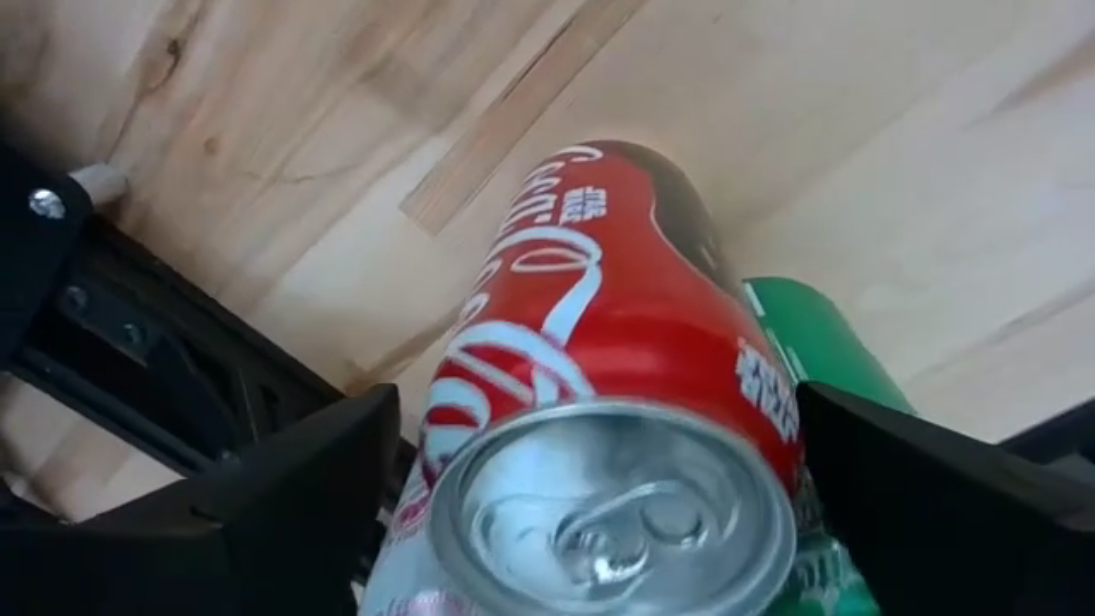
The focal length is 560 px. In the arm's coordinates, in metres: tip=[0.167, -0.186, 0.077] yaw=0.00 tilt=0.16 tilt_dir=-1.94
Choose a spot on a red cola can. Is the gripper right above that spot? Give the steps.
Red cola can: pixel (597, 394)
Going straight down, the gripper lands at: (602, 409)
Gap right in the picture ≈ -0.002 m
Gap up in the picture ≈ 0.024 m
Picture right, in the arm's axes = (cos(yaw), sin(yaw)) = (cos(0.00), sin(0.00)) = (1.000, 0.000)
Picture up, in the arm's axes = (-sin(yaw), cos(yaw)) = (0.000, 1.000)
Move = gap right · picture right + gap up · picture up = -0.002 · (1.000, 0.000) + 0.024 · (0.000, 1.000) = (-0.002, 0.024) m
Goal = tip + move = (0.167, -0.186) + (-0.002, 0.024) = (0.165, -0.162) m
Distance to move = √((-0.002)² + 0.024²) = 0.024 m
Lined up (within 0.02 m)? 0.024 ≥ 0.02, so no
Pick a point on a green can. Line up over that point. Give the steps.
Green can: pixel (828, 349)
Going straight down, the gripper lands at: (602, 409)
Gap right in the picture ≈ 0.062 m
Gap up in the picture ≈ -0.011 m, ignoring height (the point only appears above the landing spot because of the viewpoint)
Picture right, in the arm's axes = (cos(yaw), sin(yaw)) = (cos(0.00), sin(0.00)) = (1.000, 0.000)
Picture up, in the arm's axes = (-sin(yaw), cos(yaw)) = (0.000, 1.000)
Move = gap right · picture right + gap up · picture up = 0.062 · (1.000, 0.000) + (-0.011) · (0.000, 1.000) = (0.062, -0.011) m
Goal = tip + move = (0.167, -0.186) + (0.062, -0.011) = (0.229, -0.197) m
Distance to move = √(0.062² + (-0.011)²) = 0.063 m
Lined up to begin with (within 0.02 m)? 0.063 ≥ 0.02, so no
